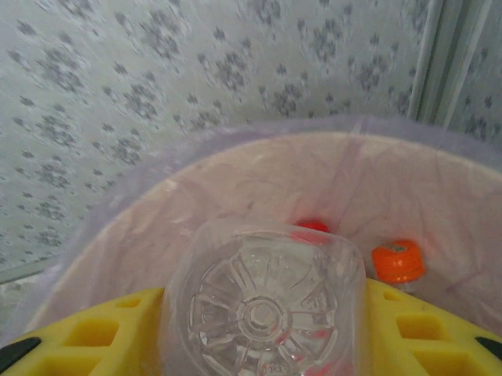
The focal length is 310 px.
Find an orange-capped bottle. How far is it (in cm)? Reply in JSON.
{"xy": [398, 262], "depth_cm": 19.8}
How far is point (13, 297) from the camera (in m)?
0.531
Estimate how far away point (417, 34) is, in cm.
36.7
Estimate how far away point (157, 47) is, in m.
0.326
